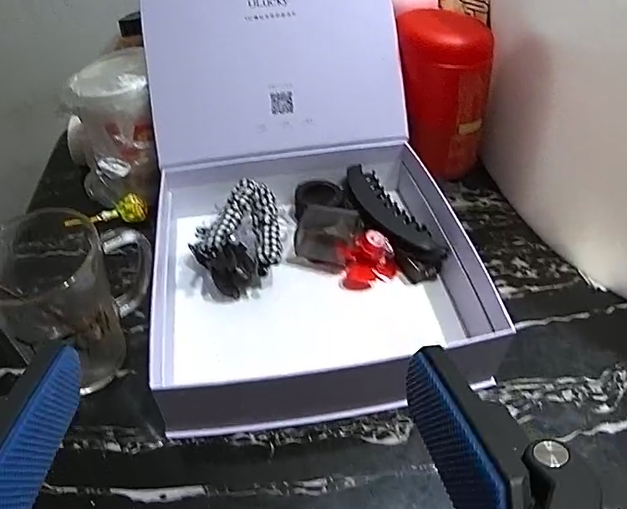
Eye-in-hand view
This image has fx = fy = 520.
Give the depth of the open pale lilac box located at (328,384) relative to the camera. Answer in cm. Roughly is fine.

Approximately 30 cm.

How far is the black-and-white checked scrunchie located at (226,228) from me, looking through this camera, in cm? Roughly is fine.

The camera is 38 cm from the black-and-white checked scrunchie located at (226,228).

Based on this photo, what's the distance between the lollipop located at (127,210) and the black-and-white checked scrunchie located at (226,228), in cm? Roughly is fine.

Just about 13 cm.

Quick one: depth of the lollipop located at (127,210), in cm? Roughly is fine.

45 cm from the camera.

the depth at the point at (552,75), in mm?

Its depth is about 369 mm.

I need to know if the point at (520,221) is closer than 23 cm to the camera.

Nope

